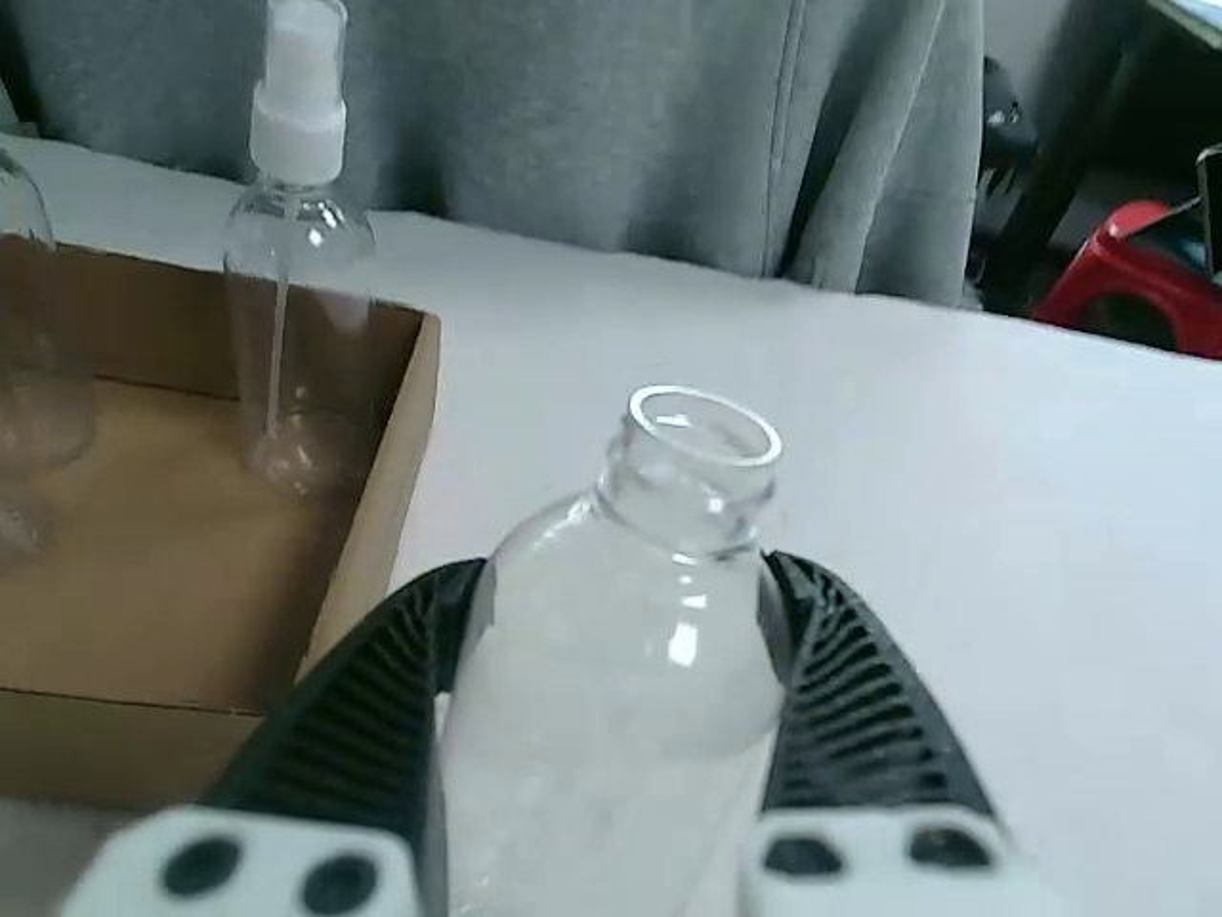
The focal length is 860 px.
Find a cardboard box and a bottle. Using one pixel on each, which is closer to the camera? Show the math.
Cardboard box: at (188, 587), depth ≈ 28.5 cm
Bottle: at (298, 253), depth ≈ 25.6 cm
Comparison: 25.6 < 28.5
Closer: bottle
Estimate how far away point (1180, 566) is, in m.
0.406
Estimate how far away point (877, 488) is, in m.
0.396
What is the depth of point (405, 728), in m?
0.094
